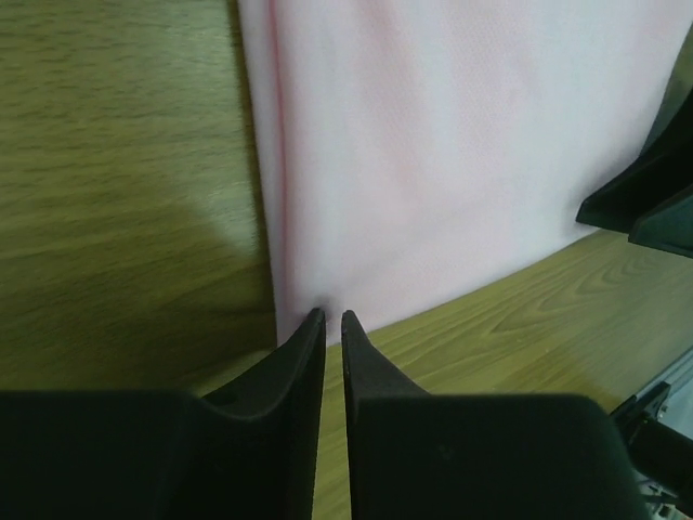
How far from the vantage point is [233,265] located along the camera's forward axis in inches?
5.10

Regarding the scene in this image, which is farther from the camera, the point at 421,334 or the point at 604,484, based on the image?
the point at 421,334

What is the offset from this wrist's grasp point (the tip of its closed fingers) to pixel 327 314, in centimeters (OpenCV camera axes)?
(-0.2, 0.0, 0.8)

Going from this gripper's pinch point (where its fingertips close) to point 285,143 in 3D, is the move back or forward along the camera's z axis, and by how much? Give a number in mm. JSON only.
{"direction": "back", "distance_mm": 25}

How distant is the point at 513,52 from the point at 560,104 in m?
0.044

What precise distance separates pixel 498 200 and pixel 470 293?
48 millimetres

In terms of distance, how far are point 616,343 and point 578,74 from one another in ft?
0.925

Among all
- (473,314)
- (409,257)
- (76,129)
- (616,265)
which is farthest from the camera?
(616,265)

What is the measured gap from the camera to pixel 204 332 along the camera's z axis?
132 mm

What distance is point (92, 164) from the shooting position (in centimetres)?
9.9

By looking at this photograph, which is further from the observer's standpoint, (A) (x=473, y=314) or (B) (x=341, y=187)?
(A) (x=473, y=314)

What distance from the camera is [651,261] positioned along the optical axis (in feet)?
1.176

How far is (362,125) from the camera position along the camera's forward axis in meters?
0.136

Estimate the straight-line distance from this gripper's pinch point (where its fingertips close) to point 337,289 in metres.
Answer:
0.012

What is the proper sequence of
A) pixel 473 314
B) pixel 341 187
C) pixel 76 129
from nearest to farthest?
pixel 76 129, pixel 341 187, pixel 473 314

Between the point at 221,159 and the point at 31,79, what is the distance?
0.044m

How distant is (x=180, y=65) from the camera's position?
0.103 m

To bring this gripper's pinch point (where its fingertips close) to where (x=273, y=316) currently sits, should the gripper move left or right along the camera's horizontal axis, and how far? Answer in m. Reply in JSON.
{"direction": "left", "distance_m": 0.020}

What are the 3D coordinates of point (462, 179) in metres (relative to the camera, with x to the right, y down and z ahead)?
(0.047, -0.035, 0.174)

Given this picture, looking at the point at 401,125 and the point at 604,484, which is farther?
the point at 401,125

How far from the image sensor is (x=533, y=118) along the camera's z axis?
185 mm

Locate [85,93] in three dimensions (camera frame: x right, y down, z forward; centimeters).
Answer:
(-5.9, -3.8, 9.3)

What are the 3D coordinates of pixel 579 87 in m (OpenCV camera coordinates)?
(0.108, -0.083, 0.196)

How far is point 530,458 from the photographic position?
3.0cm

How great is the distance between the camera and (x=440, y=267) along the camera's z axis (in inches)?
7.26

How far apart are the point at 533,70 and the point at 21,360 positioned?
0.661 feet

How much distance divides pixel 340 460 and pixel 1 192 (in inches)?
6.50
